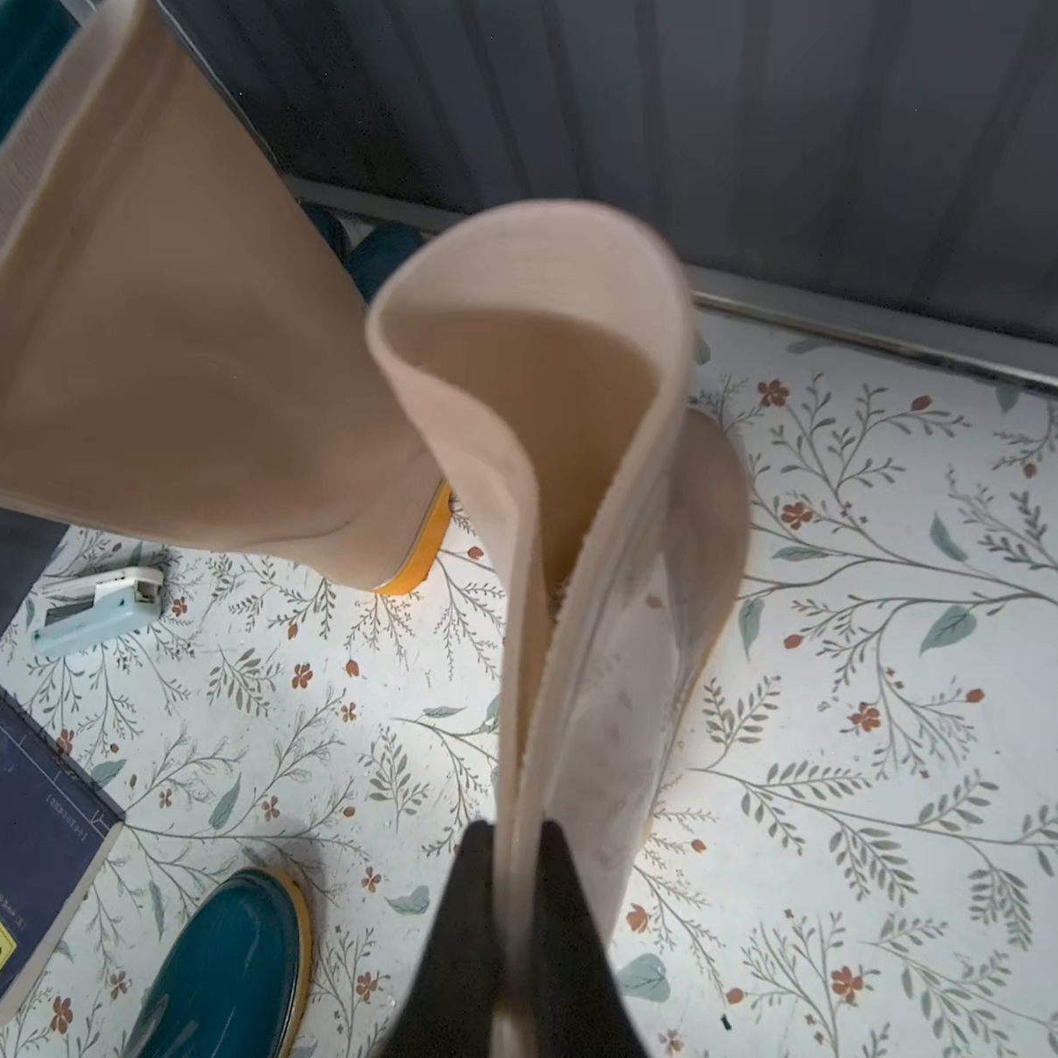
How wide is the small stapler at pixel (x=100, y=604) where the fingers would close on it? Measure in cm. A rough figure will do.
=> Looks like 5 centimeters.
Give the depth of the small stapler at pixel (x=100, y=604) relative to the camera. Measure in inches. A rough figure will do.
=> Depth: 17 inches.
